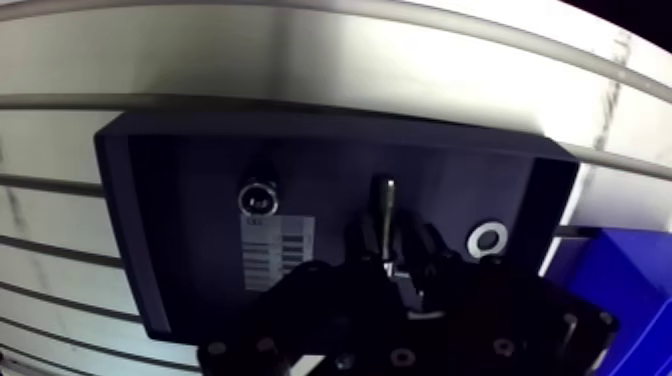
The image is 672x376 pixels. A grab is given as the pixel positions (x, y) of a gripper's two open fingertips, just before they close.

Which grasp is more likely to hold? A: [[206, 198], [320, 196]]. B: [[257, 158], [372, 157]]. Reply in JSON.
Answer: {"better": "A", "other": "slips"}

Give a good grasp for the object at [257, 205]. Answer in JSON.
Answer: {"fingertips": [[219, 189], [304, 189]]}

